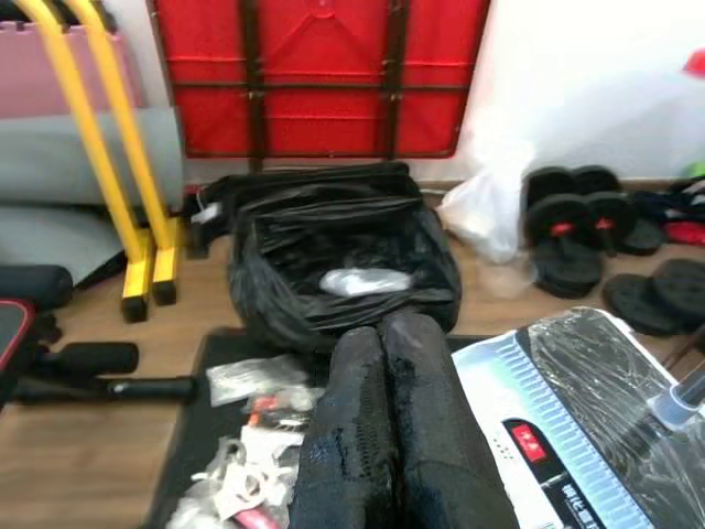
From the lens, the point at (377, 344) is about 3 in away.
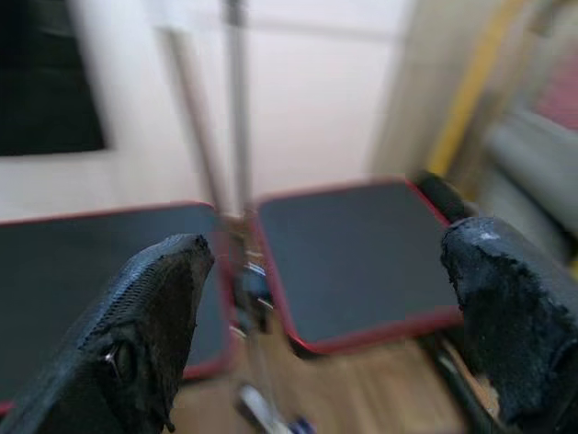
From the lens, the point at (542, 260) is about 3 in away.
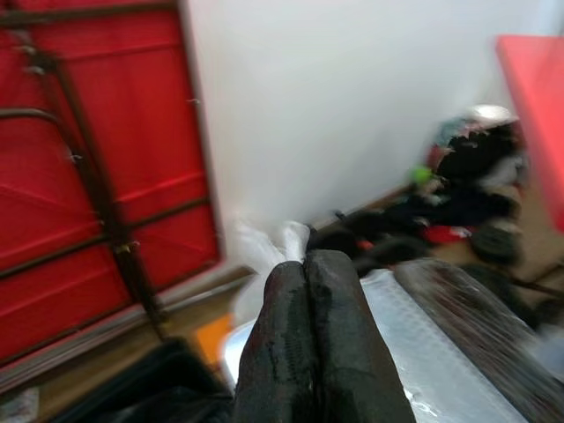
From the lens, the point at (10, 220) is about 26 in away.
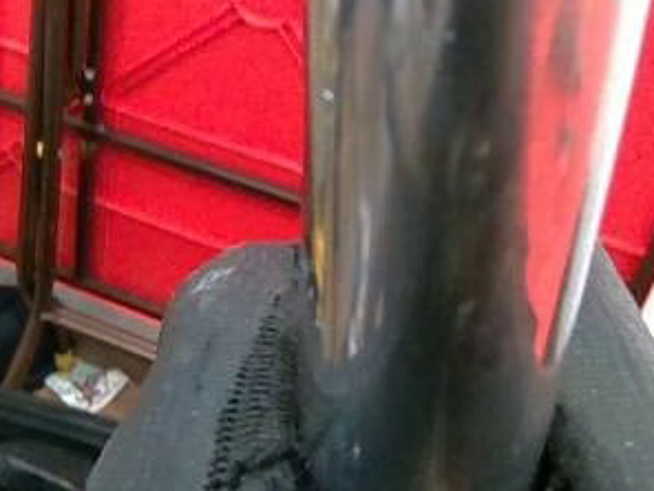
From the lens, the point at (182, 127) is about 38 in away.
